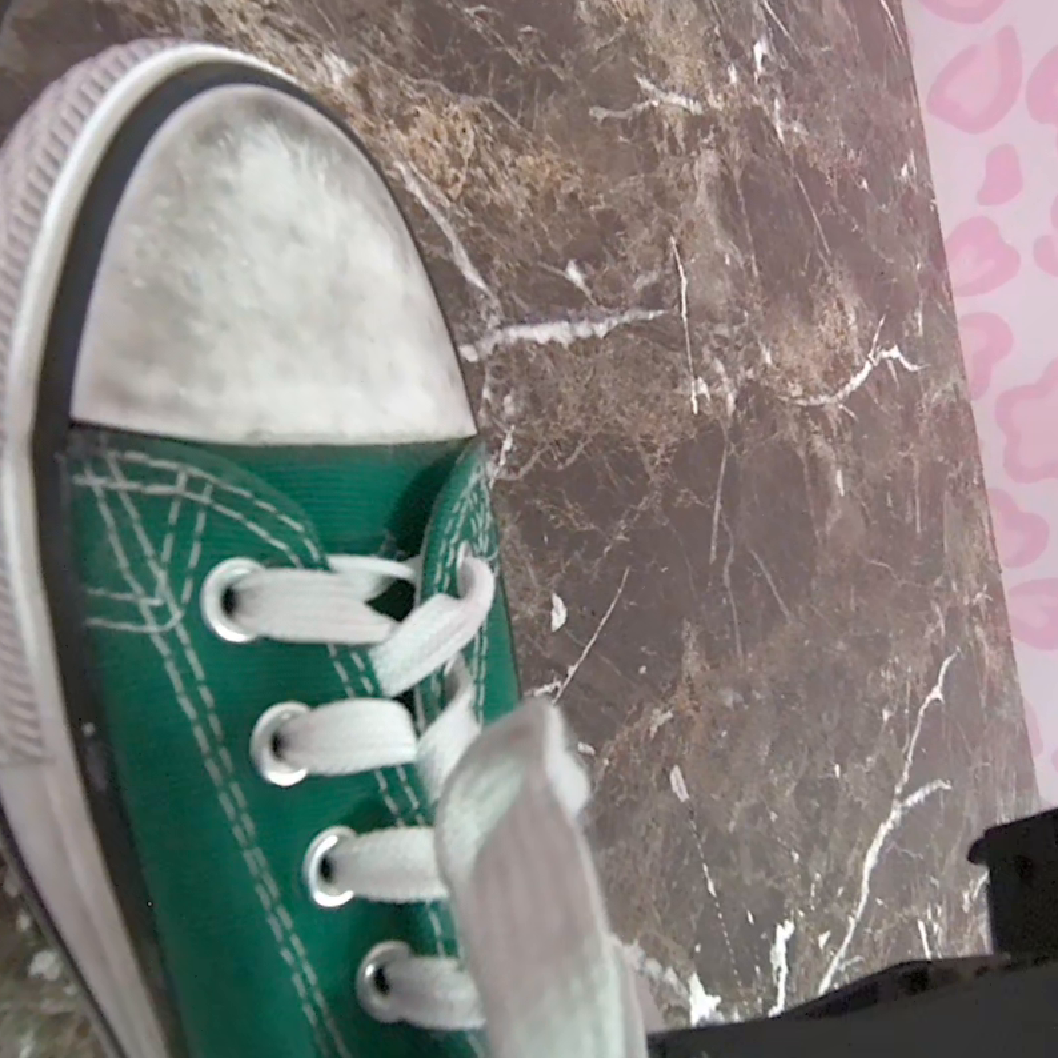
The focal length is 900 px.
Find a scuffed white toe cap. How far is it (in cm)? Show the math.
Pixel: (263, 331)
Edge pixels: (273, 89), (273, 444)
Apparent size = 444 − 89 = 355 px
Real size ≈ 4.6 cm
Distance from the camera = focal length × real size ÷ apparent size = 900 × 4.6 ÷ 355 = 11.7 cm
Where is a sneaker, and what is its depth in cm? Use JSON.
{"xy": [209, 536], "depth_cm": 10.7}
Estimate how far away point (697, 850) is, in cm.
26.3
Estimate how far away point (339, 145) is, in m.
0.131
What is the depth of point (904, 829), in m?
0.408
